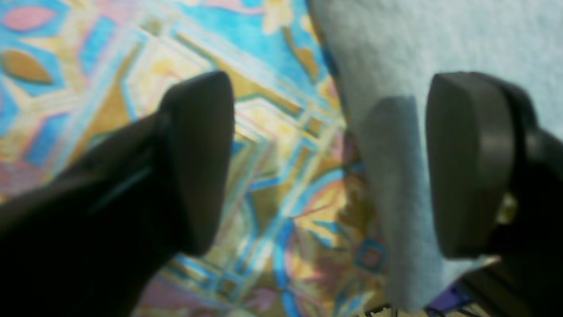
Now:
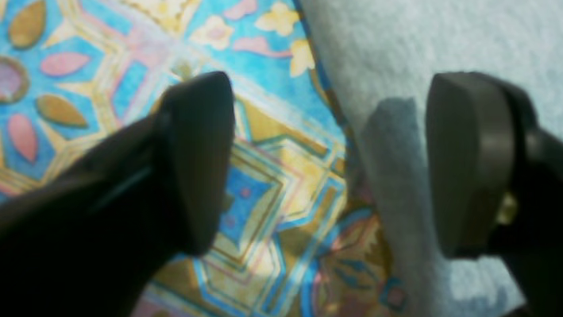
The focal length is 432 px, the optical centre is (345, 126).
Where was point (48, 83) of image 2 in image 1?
[12, 38]
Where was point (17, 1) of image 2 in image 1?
out of view
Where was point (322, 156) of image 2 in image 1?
[296, 115]
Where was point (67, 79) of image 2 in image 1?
[31, 33]
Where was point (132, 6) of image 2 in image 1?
out of view
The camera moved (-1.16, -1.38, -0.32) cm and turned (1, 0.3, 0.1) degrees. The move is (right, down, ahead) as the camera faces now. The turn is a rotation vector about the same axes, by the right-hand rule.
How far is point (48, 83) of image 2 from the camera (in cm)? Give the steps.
Match in image 1: (12, 38)
Lens distortion: small
Corrected for the turn = (12, 38) rotated by (-1, -0.3, -0.1) degrees = (9, 46)
Disparity in x = 9 - 48 = -39 px
Pixels from centre = 9 - 345 = -336 px
Depth = (focal length × move right - pixels from centre × move ahead) / disparity = (432 × (-1.16) - (-336) × (-0.32)) / (-39) = (-501.12 - 107.52) / (-39) = -608.64 / (-39) = 15.6 cm
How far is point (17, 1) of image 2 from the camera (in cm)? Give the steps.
Match in image 1: out of view, so can't triangulate
Estimated depth ≈ 15.6 cm
